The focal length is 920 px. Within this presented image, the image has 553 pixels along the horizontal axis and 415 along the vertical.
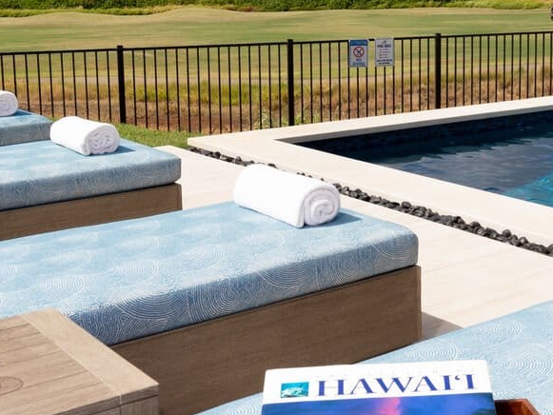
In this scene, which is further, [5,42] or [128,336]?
[5,42]

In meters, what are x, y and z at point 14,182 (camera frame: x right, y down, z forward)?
(-1.19, -0.13, 4.70)

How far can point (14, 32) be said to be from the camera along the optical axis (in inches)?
1638

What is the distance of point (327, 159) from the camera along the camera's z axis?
724 centimetres

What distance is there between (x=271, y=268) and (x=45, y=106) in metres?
13.4

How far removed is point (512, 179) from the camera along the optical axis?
7409mm

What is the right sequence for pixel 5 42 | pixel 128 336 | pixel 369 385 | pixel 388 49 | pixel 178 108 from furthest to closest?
pixel 5 42
pixel 178 108
pixel 388 49
pixel 128 336
pixel 369 385

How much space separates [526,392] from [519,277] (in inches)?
98.0

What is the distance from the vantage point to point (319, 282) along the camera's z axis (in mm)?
3299

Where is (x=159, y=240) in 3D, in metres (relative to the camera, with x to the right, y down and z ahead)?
(-0.40, 0.12, 3.53)

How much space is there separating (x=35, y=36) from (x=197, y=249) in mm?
37795

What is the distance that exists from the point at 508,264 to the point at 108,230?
6.64 feet

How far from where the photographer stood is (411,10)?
46.7m

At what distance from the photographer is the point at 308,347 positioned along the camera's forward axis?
3.28 m

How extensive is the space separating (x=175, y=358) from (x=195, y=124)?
1109 cm

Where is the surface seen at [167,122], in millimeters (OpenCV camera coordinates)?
(-1340, -1111, 12416)

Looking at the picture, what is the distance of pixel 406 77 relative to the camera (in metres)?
22.4

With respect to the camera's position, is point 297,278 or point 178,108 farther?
point 178,108

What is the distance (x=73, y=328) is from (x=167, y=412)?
57 cm

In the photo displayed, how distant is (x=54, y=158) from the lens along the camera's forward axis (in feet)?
17.0

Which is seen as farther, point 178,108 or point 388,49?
point 178,108

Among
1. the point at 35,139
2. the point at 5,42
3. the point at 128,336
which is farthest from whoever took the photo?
the point at 5,42

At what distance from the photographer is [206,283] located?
308cm
